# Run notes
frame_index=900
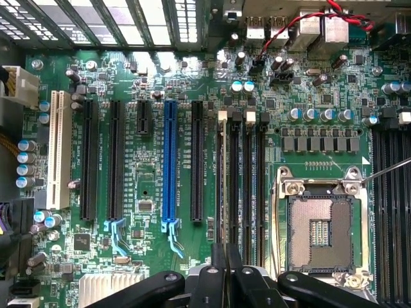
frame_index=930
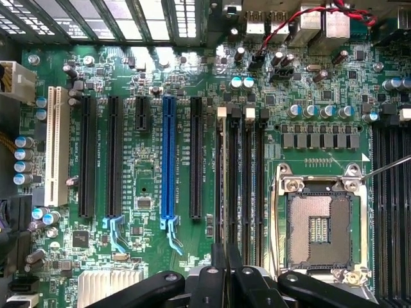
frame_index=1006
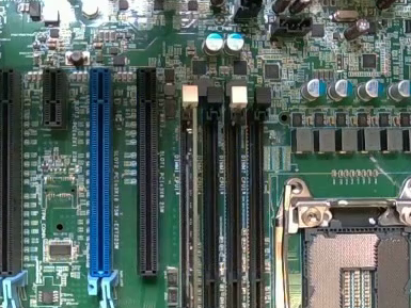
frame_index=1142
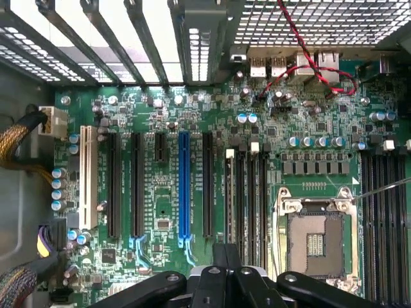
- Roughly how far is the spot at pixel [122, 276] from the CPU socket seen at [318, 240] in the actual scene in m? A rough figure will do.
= 0.18
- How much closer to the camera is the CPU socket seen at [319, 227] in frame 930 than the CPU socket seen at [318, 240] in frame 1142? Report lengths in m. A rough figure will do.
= 0.03
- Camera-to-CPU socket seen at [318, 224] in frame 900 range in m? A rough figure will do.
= 0.19
